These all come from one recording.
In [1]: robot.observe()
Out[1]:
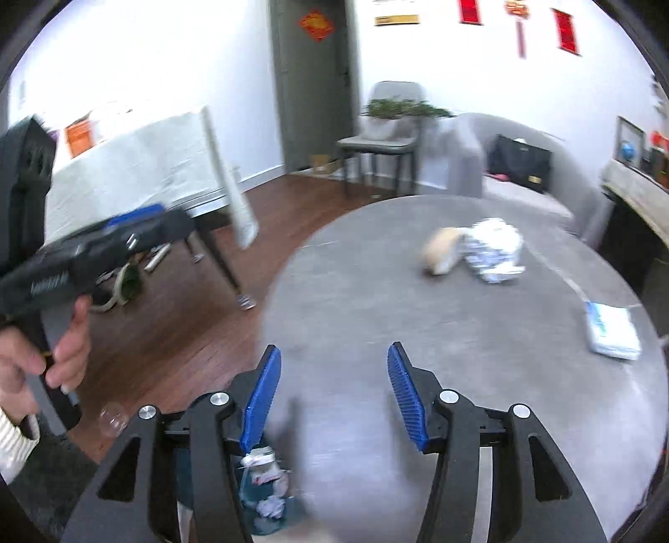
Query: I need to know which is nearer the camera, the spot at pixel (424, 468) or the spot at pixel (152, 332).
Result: the spot at pixel (424, 468)
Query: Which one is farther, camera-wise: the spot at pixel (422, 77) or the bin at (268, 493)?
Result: the spot at pixel (422, 77)
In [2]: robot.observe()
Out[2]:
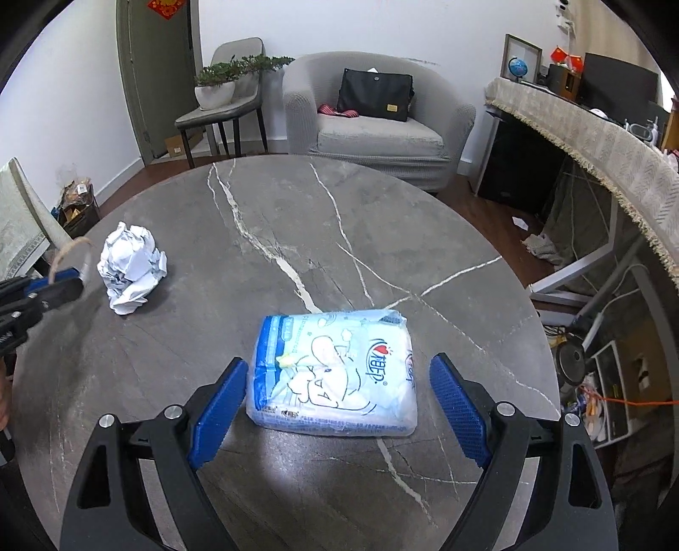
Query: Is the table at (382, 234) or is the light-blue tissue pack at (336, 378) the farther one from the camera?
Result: the table
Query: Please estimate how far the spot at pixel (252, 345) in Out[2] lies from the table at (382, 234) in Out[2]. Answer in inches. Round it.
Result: about 5 inches
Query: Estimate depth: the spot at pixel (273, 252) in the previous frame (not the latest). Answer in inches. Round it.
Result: about 48 inches
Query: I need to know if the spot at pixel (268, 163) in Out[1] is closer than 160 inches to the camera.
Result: yes
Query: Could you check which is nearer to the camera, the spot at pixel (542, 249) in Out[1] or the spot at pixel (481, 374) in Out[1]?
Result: the spot at pixel (481, 374) in Out[1]
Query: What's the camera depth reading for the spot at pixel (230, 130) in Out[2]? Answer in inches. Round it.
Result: about 56 inches
